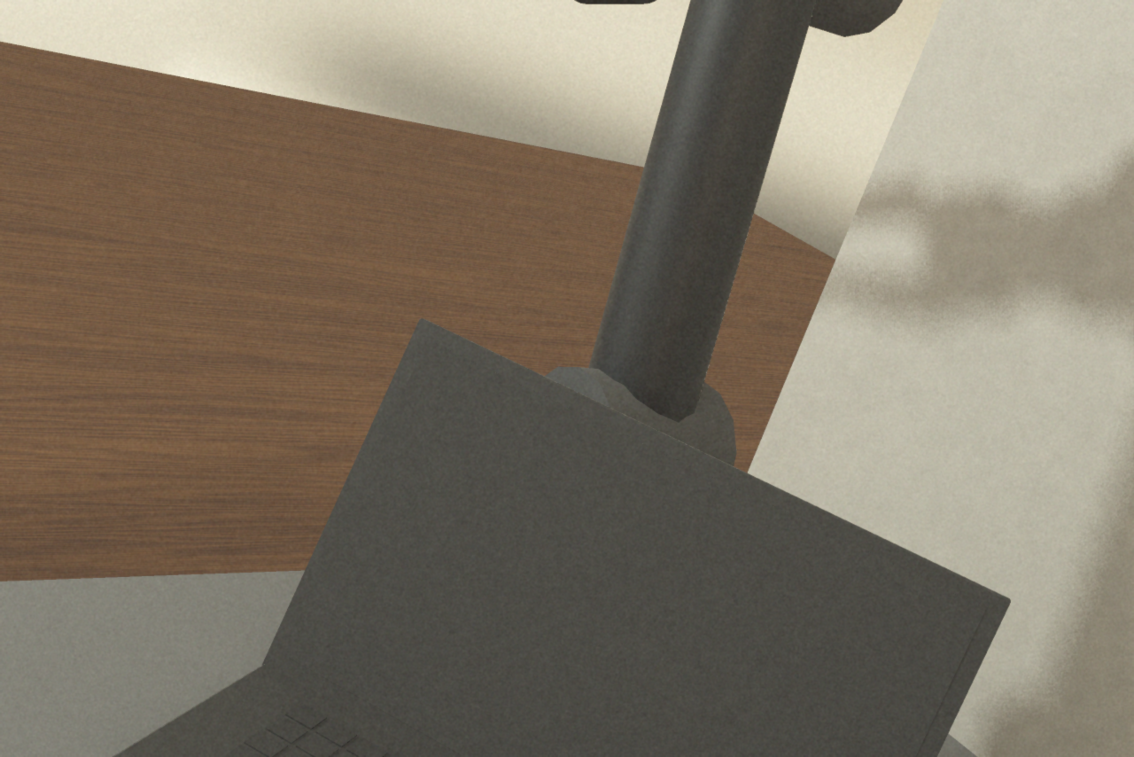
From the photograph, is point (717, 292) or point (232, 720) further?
point (717, 292)

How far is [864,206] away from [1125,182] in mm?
208

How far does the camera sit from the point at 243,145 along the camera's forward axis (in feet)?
15.270

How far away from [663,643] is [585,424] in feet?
0.388

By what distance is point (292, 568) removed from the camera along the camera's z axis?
236.7cm

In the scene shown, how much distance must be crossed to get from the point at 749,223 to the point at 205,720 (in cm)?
38.1

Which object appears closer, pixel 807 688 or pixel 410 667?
pixel 807 688

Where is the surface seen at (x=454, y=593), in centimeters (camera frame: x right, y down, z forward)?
(-5.9, 11.3, 82.6)

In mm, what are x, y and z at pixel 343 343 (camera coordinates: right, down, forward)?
(-477, -75, 3362)

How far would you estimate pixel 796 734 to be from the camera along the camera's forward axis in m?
0.773

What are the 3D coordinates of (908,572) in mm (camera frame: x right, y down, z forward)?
(166, 94, 765)

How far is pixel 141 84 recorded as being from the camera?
493.3cm

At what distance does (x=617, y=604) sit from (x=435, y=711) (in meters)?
0.113

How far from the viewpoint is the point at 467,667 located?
0.821 meters

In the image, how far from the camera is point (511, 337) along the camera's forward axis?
3811 mm

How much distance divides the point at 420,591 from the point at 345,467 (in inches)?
77.39

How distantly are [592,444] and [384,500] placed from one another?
11.8cm

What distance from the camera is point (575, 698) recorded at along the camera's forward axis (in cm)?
80.4

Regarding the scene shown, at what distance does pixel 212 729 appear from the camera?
2.558ft

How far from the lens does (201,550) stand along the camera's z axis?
2324mm
